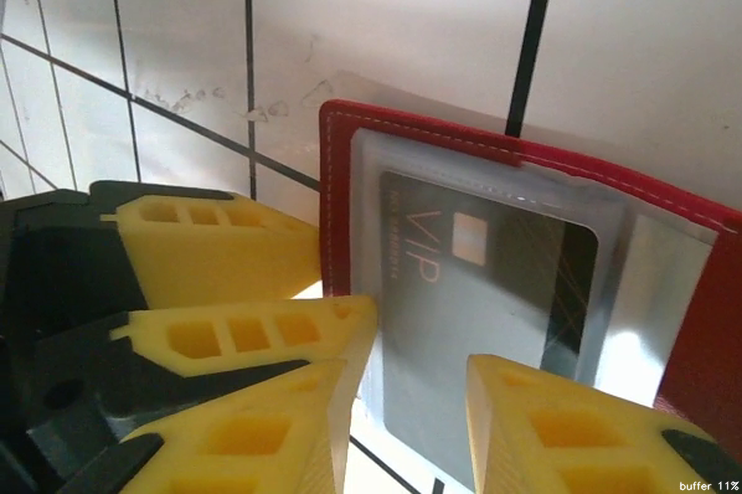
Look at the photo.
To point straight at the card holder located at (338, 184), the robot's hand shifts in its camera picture up.
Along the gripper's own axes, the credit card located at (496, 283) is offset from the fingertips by 1 in to the right, 0 in up and 1 in forward.
